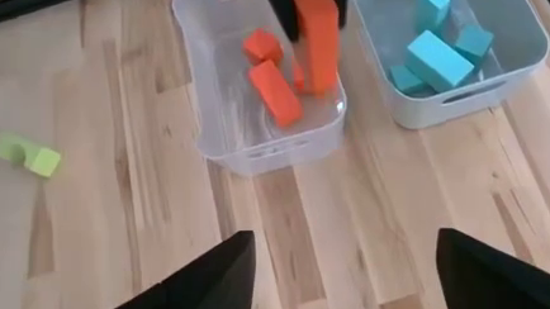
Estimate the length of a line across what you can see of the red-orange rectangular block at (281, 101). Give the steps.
Physical span ≈ 7.0 cm
Edges: (259, 65), (294, 122)
Span in pixels = √((294 - 259)² + (122 - 65)²) = 67 px
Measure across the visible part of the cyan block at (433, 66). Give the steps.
Physical span ≈ 3.8 cm
Edges: (423, 79), (450, 47)
Span in pixels = √((450 - 423)² + (79 - 47)²) = 42 px
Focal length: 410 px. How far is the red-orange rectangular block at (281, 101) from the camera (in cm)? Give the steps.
Depth = focal length × physical span / span in pixels = 410 × 7.0 / 67 = 42.8 cm
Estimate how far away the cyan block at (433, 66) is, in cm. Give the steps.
Depth = focal length × physical span / span in pixels = 410 × 3.8 / 42 = 37.1 cm
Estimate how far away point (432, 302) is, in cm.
37.4
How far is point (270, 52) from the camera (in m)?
0.436
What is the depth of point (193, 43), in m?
0.449
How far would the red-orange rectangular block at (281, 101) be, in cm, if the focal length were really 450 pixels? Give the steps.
Depth = focal length × physical span / span in pixels = 450 × 7.0 / 67 = 47.0 cm
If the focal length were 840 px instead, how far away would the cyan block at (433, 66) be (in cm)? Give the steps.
Depth = focal length × physical span / span in pixels = 840 × 3.8 / 42 = 76.0 cm
